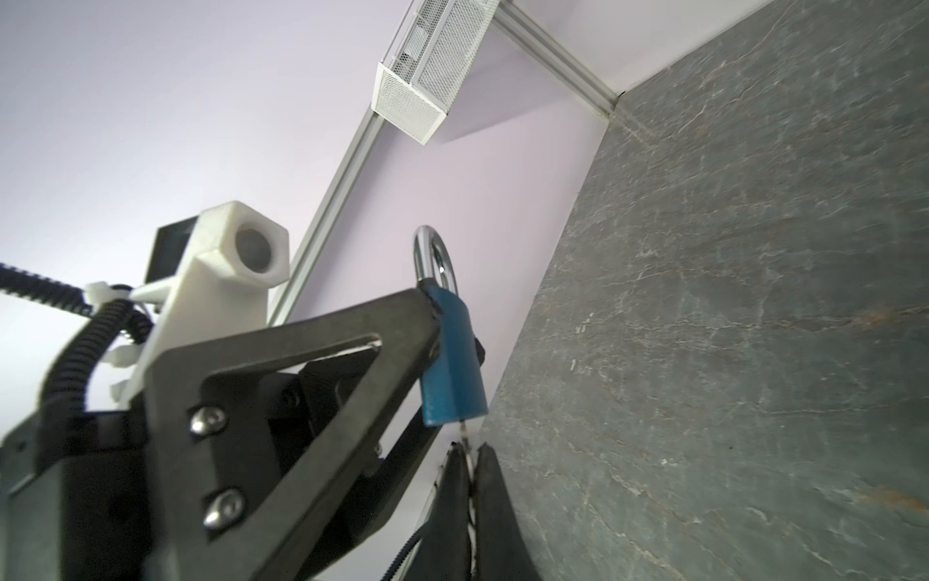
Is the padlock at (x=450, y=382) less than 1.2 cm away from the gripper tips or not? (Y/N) N
